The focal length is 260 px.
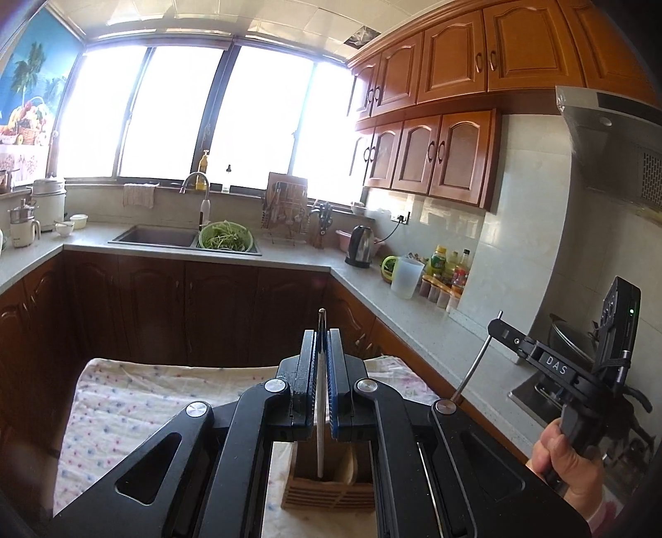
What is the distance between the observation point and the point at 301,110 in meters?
1.659

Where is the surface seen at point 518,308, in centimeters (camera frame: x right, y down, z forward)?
(68.4, 12.6, 67.0)

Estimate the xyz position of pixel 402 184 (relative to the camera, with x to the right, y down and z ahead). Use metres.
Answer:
(0.438, -0.453, 1.232)

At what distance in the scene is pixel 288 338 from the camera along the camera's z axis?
1387mm

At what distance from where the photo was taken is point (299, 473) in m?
0.228

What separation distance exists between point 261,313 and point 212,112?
1421 millimetres

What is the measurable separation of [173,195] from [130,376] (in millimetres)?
1329

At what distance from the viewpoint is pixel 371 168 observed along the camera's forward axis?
1.502 m

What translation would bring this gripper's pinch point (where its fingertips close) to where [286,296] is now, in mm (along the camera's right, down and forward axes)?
(-162, 91, 1160)

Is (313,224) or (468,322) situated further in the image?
(313,224)

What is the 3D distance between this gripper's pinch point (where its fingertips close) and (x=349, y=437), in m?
0.068

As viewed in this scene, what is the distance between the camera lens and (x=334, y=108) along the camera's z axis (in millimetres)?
1734

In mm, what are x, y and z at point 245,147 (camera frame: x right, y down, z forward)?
(-519, -887, 1618)

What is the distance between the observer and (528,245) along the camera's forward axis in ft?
2.127

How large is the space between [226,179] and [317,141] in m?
0.763

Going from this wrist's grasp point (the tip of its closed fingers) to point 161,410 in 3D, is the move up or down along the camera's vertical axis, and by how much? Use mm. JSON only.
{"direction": "down", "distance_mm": 219}

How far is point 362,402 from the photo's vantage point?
7.3 centimetres

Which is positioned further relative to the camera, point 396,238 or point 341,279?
point 396,238

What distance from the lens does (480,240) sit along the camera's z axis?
850 mm

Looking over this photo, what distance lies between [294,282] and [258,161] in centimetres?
98.9

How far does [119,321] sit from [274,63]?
201.9cm

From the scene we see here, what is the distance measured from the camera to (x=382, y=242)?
1681 millimetres

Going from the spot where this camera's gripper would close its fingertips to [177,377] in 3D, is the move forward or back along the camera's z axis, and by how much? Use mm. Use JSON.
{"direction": "forward", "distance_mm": 304}

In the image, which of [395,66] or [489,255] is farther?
[395,66]

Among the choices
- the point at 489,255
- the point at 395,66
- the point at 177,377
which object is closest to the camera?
the point at 177,377

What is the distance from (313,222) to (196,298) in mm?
866

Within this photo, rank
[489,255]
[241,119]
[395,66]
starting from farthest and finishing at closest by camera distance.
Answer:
[241,119] > [395,66] > [489,255]
